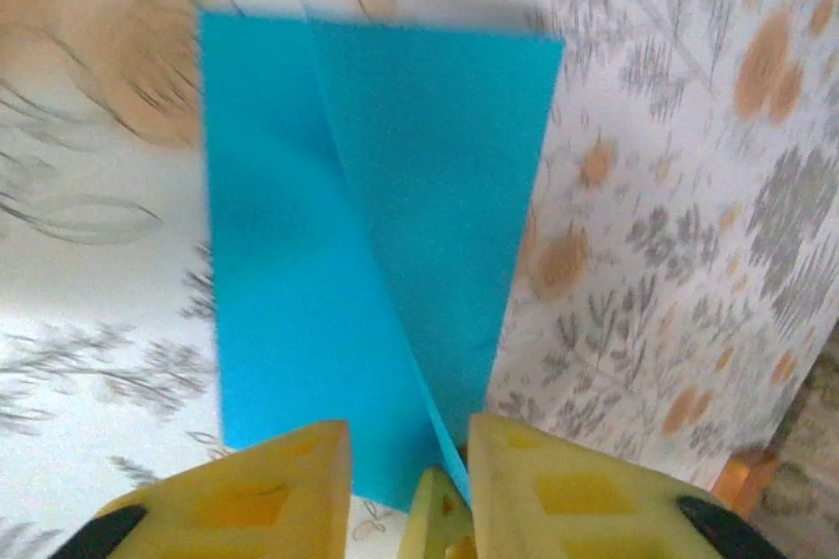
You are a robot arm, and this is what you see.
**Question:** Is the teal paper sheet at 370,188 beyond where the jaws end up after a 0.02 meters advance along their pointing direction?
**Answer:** yes

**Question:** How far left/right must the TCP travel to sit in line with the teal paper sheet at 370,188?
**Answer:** 0.009 meters to the left

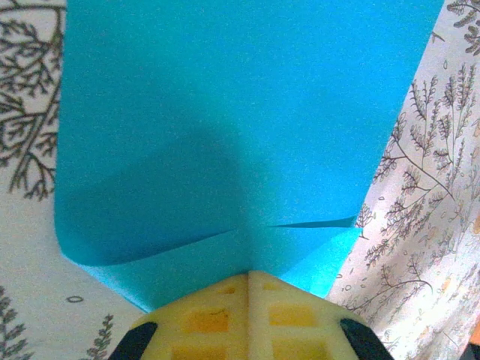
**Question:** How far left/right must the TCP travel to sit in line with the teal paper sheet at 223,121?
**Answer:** 0.006 meters to the left

